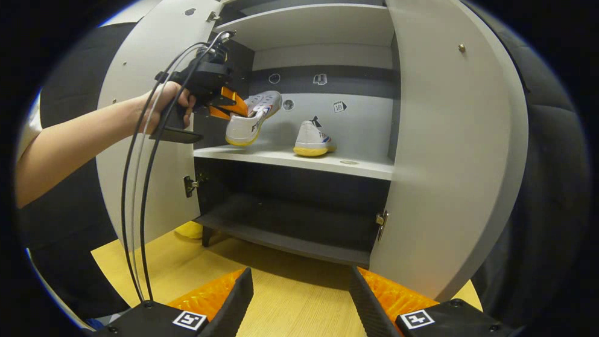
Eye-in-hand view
**Question:** Of the two, the wooden floor @ (288, 320) and the point at (275, 284), which is closest to the camera?
**Answer:** It's the wooden floor @ (288, 320).

**Question:** Along the viewing direction, how far away is the point at (273, 225)?
**Answer:** Around 44.9 cm.

**Question:** Does the point at (324, 262) appear deeper in the image than the point at (278, 197)?
**Answer:** No

**Question:** Tell me the distance from the viewpoint to the point at (201, 189).
**Answer:** The depth is 47.9 cm.

**Question:** How far into the scene is the point at (189, 212), counting from the camera?
**Answer:** 43.2 cm.

